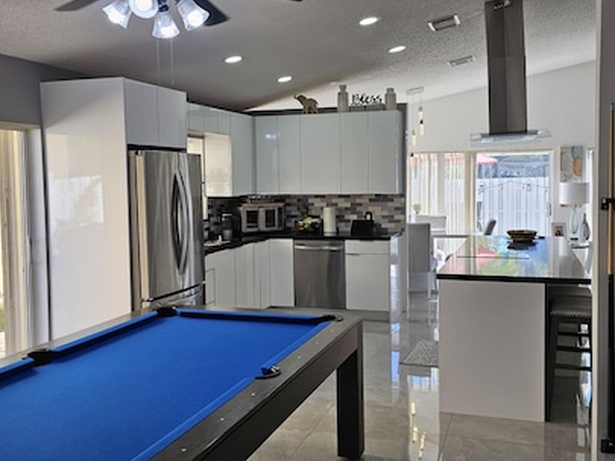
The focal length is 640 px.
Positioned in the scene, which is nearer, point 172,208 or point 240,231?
point 172,208

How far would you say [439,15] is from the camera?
16.9ft

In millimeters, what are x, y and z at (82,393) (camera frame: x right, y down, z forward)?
(-772, 561, 2206)

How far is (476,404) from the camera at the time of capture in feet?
13.4

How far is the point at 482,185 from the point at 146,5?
8897 millimetres

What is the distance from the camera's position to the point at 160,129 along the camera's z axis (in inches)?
194

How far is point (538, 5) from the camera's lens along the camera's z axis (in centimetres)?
552

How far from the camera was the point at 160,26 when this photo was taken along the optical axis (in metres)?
2.81

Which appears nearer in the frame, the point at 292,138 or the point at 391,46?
the point at 391,46

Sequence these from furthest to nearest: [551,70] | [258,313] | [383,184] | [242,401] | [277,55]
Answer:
[551,70] → [383,184] → [277,55] → [258,313] → [242,401]

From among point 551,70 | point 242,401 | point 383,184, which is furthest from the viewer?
point 551,70

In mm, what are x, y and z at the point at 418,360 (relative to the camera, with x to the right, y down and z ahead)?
(925, 1083, 5323)

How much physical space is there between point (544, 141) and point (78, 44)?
773 centimetres

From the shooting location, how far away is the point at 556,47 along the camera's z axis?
7838 millimetres

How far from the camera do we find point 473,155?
10618mm

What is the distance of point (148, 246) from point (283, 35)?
1.96 m

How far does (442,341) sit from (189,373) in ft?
7.02

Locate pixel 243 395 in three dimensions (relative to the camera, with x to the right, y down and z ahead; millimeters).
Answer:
(-209, 540, 2098)

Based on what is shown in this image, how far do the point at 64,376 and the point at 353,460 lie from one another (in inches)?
65.8

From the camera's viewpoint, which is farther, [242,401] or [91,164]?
[91,164]

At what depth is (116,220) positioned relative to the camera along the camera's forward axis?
4561 millimetres

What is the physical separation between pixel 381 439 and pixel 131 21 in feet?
10.1

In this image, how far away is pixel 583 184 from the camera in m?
8.98
